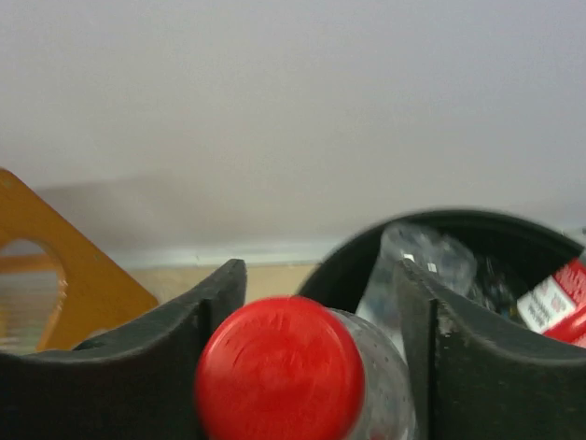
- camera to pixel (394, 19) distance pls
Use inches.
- about 12.5 in
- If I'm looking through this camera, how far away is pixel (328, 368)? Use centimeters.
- about 8.0 cm
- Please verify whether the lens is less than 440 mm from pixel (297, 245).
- nope
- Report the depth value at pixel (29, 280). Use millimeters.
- about 507 mm
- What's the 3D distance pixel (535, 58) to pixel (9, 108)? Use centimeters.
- about 50.3 cm
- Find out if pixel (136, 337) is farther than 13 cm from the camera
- nope
